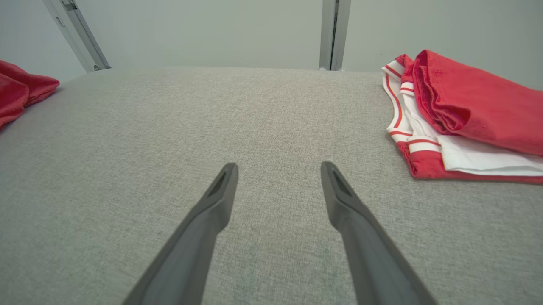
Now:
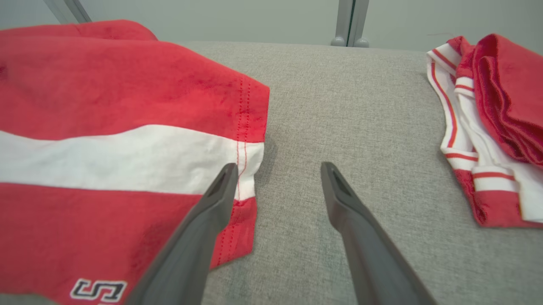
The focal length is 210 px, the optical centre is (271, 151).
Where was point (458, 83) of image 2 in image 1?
[402, 86]
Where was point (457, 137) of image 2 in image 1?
[401, 123]
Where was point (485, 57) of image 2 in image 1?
[420, 66]
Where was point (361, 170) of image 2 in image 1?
[326, 146]
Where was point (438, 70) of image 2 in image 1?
[391, 81]
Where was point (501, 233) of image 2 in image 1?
[432, 183]
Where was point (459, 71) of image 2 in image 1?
[403, 78]
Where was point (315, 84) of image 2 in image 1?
[295, 93]
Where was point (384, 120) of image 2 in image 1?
[346, 115]
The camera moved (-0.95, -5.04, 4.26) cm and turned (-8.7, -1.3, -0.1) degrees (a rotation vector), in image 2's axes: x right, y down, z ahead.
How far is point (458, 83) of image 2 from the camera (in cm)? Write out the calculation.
In image 1: (402, 86)
Lens distortion: too large to triangulate
Depth ~ 18.3 cm
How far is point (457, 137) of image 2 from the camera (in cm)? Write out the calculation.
In image 1: (401, 123)
Lens distortion: too large to triangulate
Depth ~ 16.5 cm
